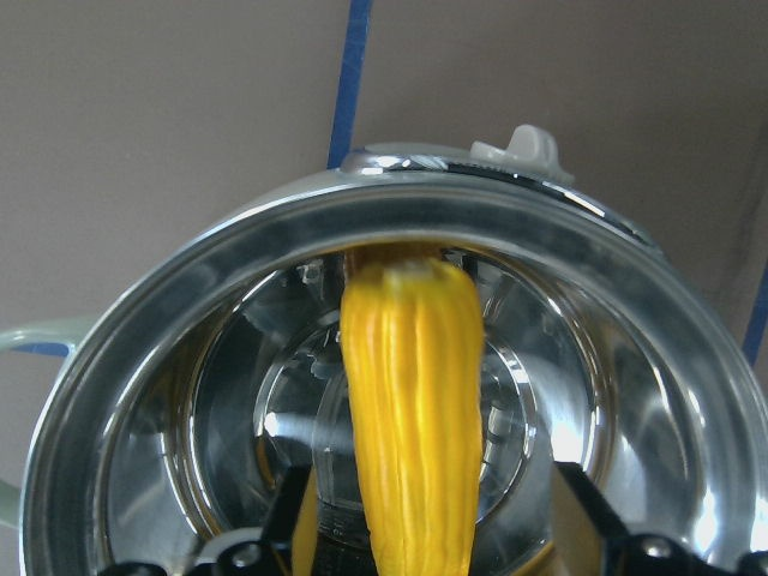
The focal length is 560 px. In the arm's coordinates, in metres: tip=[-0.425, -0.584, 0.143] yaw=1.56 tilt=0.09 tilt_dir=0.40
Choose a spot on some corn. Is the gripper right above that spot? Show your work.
Corn: at (412, 318)
Spot straight below the gripper: (419, 435)
Offset right in the image ≈ -0.002 m
Offset up in the image ≈ 0.042 m
Image right, in the arm's axes = (cos(yaw), sin(yaw)) = (cos(1.56), sin(1.56)) = (0.011, 1.000)
Image up, in the arm's axes = (-sin(yaw), cos(yaw)) = (-1.000, 0.011)
Move = offset right * image right + offset up * image up = -0.002 * (0.011, 1.000) + 0.042 * (-1.000, 0.011) = (-0.042, -0.002) m
New position = tip + move = (-0.425, -0.584) + (-0.042, -0.002) = (-0.467, -0.586) m
Length of the move = sqrt((-0.042)^2 + (-0.002)^2) = 0.042 m
Lined up (within 0.02 m)? 0.042 >= 0.02, so no
